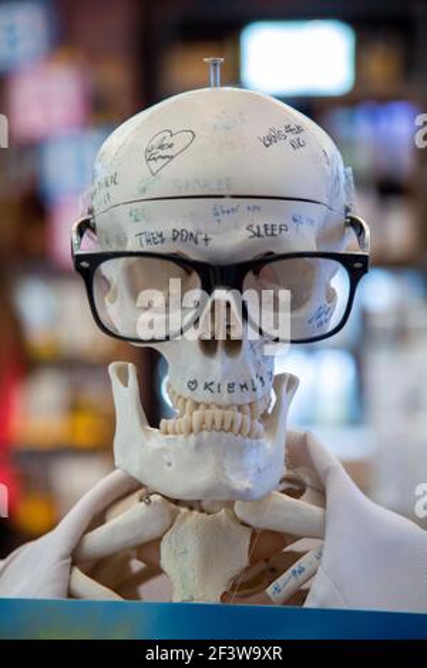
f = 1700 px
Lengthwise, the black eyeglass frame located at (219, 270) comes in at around 0.144m.
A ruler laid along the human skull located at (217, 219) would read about 0.205m.
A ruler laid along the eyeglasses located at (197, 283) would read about 0.138m.
